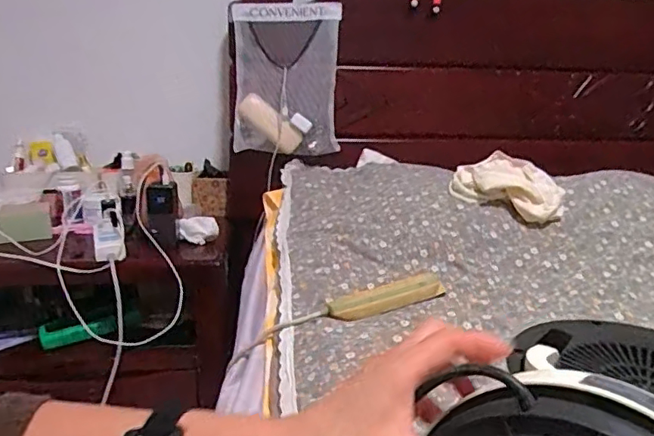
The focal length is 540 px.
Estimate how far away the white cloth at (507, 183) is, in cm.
101.1
